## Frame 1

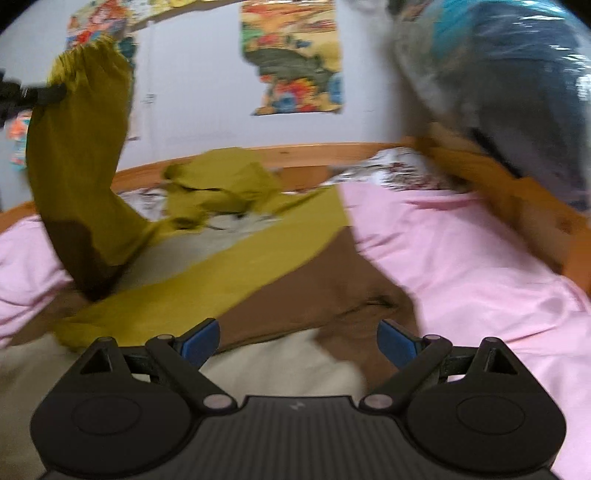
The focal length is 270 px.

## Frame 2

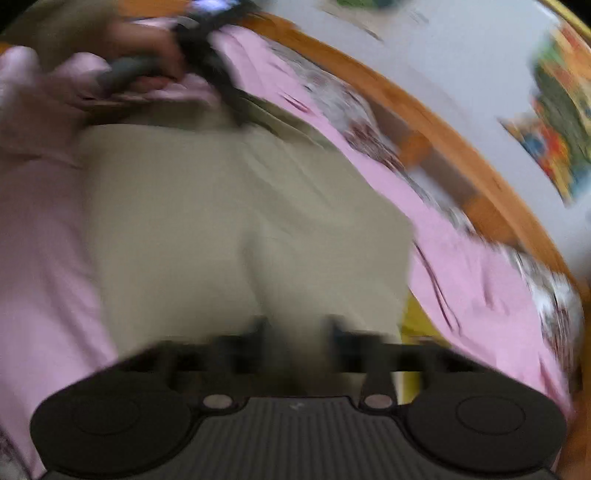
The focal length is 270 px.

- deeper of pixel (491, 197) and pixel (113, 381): pixel (491, 197)
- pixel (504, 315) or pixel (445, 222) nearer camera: pixel (504, 315)
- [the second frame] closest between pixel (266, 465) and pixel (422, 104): pixel (266, 465)
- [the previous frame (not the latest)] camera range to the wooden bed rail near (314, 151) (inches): 24.4
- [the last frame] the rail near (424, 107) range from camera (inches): 17.9
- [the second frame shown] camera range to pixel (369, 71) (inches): 19.3
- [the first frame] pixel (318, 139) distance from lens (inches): 26.7
